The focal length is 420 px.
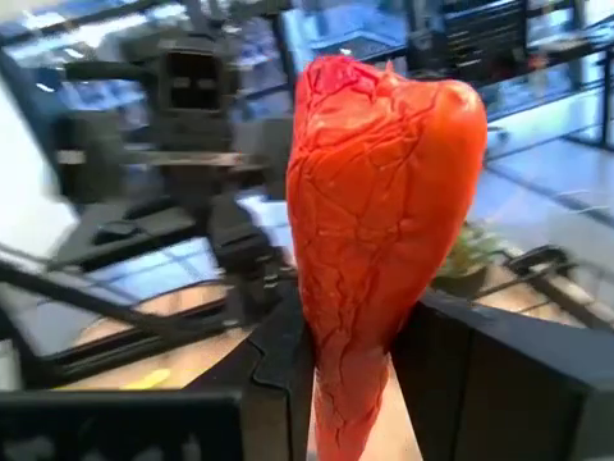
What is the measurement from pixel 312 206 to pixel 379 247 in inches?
0.57

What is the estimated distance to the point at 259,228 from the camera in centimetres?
61.6

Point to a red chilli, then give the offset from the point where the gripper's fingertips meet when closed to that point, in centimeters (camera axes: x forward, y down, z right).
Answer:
(374,218), offset (-3.7, -2.0, 0.0)

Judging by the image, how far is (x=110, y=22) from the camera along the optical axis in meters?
3.004

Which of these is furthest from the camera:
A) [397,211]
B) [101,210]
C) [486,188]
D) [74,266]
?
[486,188]

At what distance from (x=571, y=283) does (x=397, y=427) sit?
0.992 feet

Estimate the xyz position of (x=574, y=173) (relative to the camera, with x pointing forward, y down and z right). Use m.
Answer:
(2.680, -0.375, 1.764)

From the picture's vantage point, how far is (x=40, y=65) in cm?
306.8

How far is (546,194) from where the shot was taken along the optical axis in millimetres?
2551

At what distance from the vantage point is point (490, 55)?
6.970 feet

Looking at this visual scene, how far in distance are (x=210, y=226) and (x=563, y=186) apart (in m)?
2.651

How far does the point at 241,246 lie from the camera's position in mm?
603

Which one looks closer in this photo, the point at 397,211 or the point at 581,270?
the point at 397,211

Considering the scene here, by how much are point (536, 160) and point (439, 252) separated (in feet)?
11.201

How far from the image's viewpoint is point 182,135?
0.295 m

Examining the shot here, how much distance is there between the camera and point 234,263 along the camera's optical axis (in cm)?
61.9

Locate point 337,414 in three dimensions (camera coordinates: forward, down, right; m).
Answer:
(0.106, 0.047, 0.008)

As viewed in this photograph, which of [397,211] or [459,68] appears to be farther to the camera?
[459,68]
